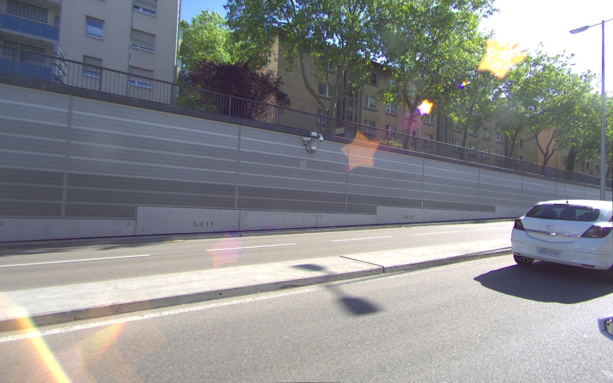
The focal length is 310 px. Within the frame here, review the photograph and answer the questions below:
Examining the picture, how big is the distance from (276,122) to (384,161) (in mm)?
6988

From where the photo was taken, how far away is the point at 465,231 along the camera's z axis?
13.5 metres

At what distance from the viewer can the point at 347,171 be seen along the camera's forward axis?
16972mm

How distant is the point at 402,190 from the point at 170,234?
13.2m

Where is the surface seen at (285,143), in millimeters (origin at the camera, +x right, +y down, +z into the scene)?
(-1116, -2326, 15071)

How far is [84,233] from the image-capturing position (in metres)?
11.0

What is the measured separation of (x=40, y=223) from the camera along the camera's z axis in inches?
410

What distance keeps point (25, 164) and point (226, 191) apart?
21.8 ft

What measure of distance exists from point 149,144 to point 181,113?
5.67 feet

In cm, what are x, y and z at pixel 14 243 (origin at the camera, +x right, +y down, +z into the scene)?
(-898, 144, 958)

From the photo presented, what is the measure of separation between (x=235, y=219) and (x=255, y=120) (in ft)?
14.2

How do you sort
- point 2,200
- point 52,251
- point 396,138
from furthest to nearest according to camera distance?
point 396,138 > point 2,200 > point 52,251

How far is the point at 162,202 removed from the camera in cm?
1232

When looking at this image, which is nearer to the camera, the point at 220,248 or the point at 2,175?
the point at 220,248

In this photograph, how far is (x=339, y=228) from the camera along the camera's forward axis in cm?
1584

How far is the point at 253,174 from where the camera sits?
14237 mm

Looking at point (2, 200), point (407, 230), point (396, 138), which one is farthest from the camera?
point (396, 138)

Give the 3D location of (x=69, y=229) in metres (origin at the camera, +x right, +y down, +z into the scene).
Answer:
(-8.23, 1.16, 10.79)

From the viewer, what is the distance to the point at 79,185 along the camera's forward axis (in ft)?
36.0

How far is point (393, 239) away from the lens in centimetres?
1098

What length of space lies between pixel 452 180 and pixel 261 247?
16.9 m

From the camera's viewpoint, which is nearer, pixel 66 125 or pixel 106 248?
pixel 106 248

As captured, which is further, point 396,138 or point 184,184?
point 396,138
